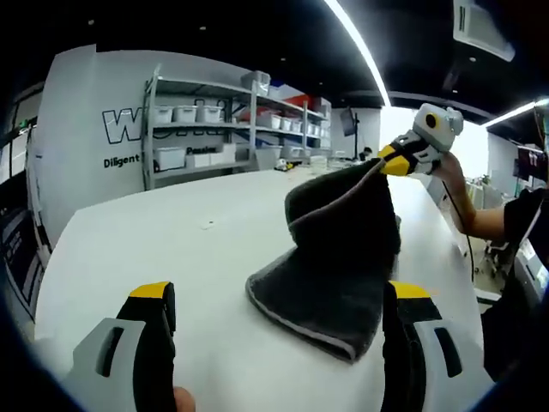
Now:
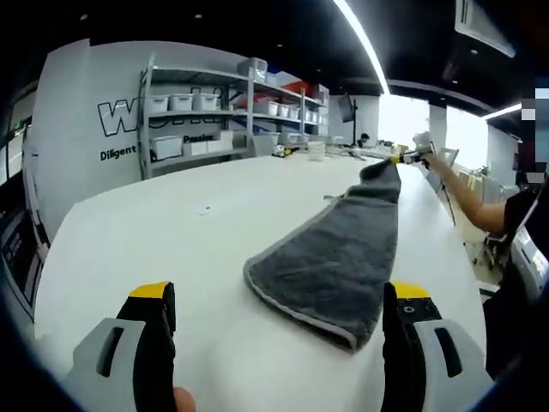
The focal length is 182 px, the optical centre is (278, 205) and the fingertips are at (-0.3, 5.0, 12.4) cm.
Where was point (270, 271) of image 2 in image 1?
[271, 287]
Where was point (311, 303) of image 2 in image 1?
[312, 317]
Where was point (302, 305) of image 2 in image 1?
[303, 319]
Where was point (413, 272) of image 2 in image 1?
[412, 279]
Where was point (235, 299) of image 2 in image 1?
[237, 312]
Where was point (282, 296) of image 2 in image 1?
[284, 311]
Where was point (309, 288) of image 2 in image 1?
[309, 303]
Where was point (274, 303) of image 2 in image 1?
[275, 317]
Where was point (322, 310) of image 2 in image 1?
[322, 323]
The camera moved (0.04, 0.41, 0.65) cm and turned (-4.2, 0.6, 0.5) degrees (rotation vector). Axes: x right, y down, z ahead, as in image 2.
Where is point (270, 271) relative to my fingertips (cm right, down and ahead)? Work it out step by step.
Same point in image 1: (271, 287)
Lens distortion: small
Without the rotation = (271, 287) rotated by (4.2, -0.6, -0.5) degrees = (270, 272)
Parallax in y = 272 - 271 = 1 px, too small to triangulate
Depth by eye ≈ 21.5 cm
Right of the camera ≈ -1.0 cm
Down from the camera ≈ 8.2 cm
From the fingertips = (right, down, depth) - fingertips = (-1.0, 8.2, 21.5) - (-0.3, 5.0, 12.4) = (-0.7, 3.2, 9.1) cm
Between the fingers? no
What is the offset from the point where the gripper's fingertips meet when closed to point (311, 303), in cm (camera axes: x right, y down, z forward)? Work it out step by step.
Same point in image 1: (312, 317)
Lens distortion: too large to triangulate
Depth by eye ≈ 16.8 cm
Right of the camera ≈ 3.5 cm
Down from the camera ≈ 10.1 cm
From the fingertips = (right, down, depth) - fingertips = (3.5, 10.1, 16.8) - (-0.3, 5.0, 12.4) = (3.8, 5.1, 4.4) cm
Between the fingers? no
